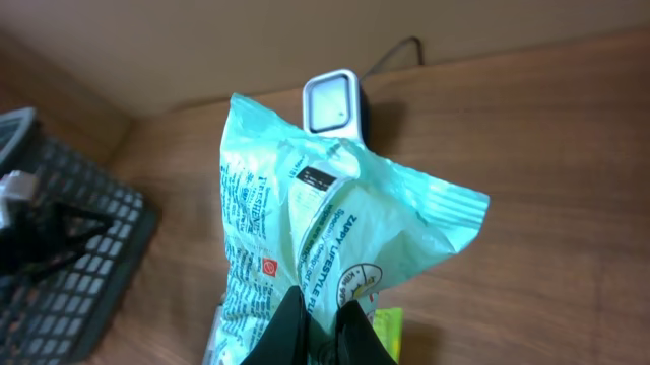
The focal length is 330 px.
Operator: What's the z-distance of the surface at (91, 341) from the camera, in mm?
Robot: 598 millimeters
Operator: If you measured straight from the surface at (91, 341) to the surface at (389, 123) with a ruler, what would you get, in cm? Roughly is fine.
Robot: 66 centimeters
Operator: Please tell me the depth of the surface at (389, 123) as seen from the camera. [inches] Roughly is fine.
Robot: 20 inches
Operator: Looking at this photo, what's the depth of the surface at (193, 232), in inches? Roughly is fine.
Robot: 24 inches
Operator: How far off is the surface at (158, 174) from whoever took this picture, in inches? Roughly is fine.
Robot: 30 inches
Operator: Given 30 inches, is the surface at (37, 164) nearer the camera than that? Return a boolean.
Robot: true
